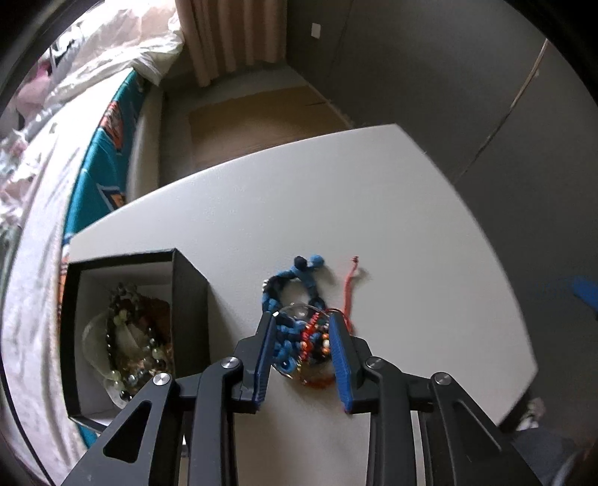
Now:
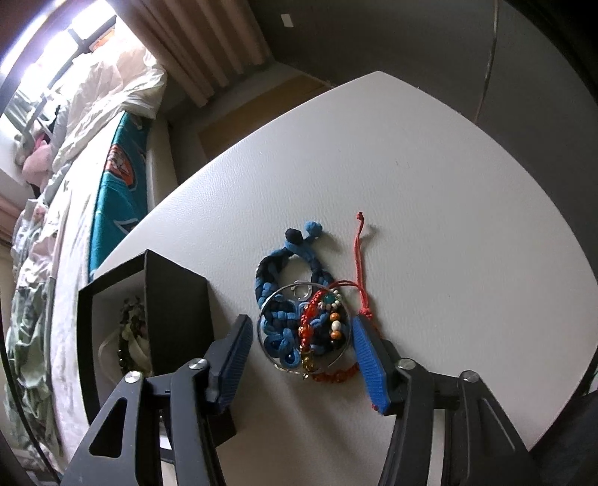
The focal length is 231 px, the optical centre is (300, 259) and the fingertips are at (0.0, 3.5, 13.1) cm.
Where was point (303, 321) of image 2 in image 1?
[304, 337]
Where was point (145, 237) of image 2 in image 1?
[143, 220]
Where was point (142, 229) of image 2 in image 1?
[140, 210]
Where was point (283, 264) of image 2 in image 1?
[285, 284]
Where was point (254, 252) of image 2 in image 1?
[258, 267]
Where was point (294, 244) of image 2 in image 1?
[299, 270]
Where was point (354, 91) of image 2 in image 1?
[368, 140]
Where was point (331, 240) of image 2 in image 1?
[328, 273]
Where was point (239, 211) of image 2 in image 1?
[245, 224]
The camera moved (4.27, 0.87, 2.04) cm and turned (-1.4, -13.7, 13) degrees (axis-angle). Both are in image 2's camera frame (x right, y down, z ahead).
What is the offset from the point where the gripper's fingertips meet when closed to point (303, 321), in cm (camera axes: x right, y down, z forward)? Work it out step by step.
Same point in image 1: (304, 337)
Lens distortion: small
With the camera's turn undone = (304, 337) rotated by (1.4, 13.7, -13) degrees = (378, 325)
Parallax in x = 378 − 303 = 75 px
Pixels from centre = 378 − 300 = 78 px
Depth = (focal length × move right − pixels from centre × move ahead) / parallax = (231 × 4.27 − 78 × 2.04) / 75 = (986.37 − 159.12) / 75 = 827.25 / 75 = 11.0 cm
Right of the camera = (x − centre x) × depth / focal length = (303 − 300) × 11.0 / 231 = 0.1 cm
Down from the camera = (y − centre y) × depth / focal length = (321 − 259) × 11.0 / 231 = 3.0 cm
Offset = (right, down, depth) − fingertips = (0.1, 3.0, 11.0) − (0.0, 3.5, 13.1) = (0.1, -0.5, -2.1) cm
Between the fingers? yes
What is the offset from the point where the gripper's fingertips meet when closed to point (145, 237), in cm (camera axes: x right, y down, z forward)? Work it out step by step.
Same point in image 1: (143, 220)
Lens distortion: noticeable, but triangulation still works here
With the camera's turn undone = (143, 220) rotated by (1.4, 13.7, -13) degrees = (208, 246)
Parallax in x = 208 − 145 = 63 px
Pixels from centre = 208 − 300 = -92 px
Depth = (focal length × move right − pixels from centre × move ahead) / parallax = (231 × 4.27 − (-92) × 2.04) / 63 = (986.37 − (-187.68)) / 63 = 1174.05 / 63 = 18.6 cm
Right of the camera ≈ -15.0 cm
Down from the camera ≈ -2.1 cm
Offset = (right, down, depth) − fingertips = (-15.0, -2.1, 18.6) − (0.0, 3.5, 13.1) = (-15.0, -5.6, 5.5) cm
Between the fingers? no
